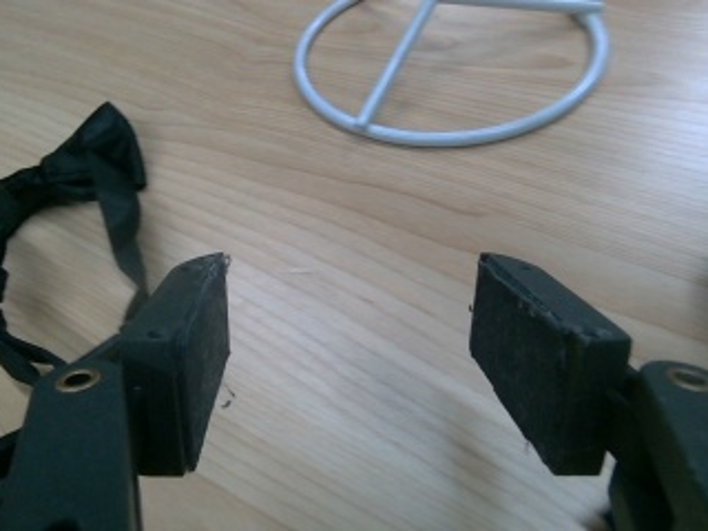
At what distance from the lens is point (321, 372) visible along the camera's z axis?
142 mm

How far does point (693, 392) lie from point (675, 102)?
0.17 meters

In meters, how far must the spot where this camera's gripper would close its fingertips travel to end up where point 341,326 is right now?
0.04

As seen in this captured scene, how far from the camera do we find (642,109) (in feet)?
0.63

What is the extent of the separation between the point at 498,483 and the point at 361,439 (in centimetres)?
3.5

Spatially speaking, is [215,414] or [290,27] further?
[290,27]

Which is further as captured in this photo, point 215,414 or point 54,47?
point 54,47

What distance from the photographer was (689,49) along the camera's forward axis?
208mm

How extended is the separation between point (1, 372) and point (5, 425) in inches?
0.79

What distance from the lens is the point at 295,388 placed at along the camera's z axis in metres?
0.14

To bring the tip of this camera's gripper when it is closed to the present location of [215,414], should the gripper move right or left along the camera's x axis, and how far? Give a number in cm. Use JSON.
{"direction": "left", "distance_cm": 3.9}

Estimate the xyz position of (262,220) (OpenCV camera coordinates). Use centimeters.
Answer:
(-3.4, -1.7, 17.7)

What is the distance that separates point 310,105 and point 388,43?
0.06 meters

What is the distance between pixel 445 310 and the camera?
15.0 centimetres

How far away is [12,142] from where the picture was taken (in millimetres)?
222

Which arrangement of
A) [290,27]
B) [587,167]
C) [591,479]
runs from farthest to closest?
[290,27] > [587,167] > [591,479]

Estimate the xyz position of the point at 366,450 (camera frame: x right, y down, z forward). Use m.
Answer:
(0.003, 0.049, 0.128)

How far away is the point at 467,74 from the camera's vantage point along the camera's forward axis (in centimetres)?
21.4

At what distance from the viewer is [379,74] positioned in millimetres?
220

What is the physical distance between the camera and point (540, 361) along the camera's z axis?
3.12 inches

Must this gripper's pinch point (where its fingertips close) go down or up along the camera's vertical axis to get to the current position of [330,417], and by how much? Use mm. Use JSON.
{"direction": "down", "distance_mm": 36}

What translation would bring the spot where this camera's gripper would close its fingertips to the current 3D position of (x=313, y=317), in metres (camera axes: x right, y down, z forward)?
(-0.012, 0.010, 0.039)

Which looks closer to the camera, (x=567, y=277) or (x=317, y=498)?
(x=317, y=498)

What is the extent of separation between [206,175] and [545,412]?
0.520 feet

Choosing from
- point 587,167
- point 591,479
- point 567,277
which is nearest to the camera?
point 591,479

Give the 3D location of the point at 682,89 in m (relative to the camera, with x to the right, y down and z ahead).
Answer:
(0.126, -0.068, 0.195)

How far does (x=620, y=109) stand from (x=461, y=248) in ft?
0.30
